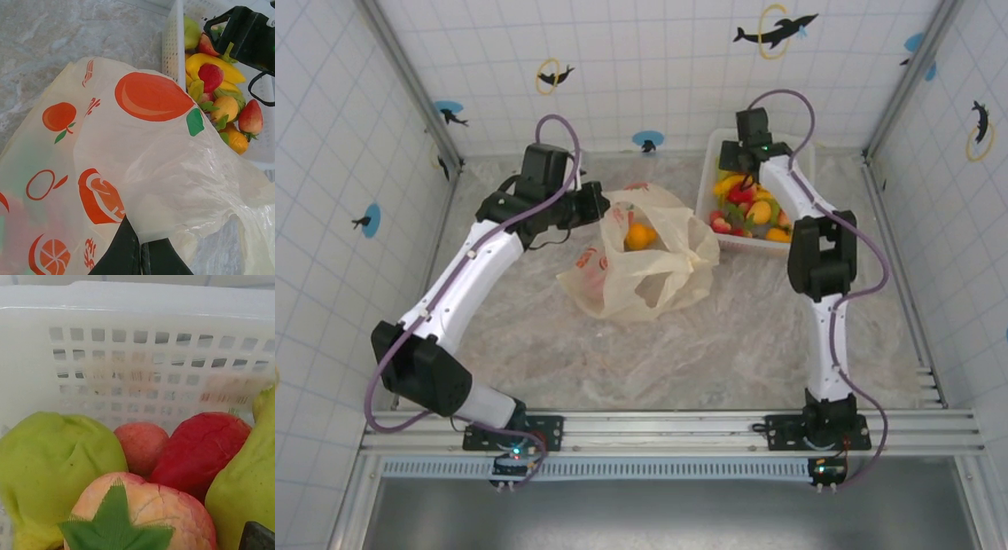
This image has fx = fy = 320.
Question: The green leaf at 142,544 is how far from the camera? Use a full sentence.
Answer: The distance between the lens and the green leaf at 142,544 is 0.092 m.

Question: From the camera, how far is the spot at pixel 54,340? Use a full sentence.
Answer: In camera coordinates, the spot at pixel 54,340 has a depth of 0.163 m.

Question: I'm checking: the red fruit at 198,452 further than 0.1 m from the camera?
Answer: yes

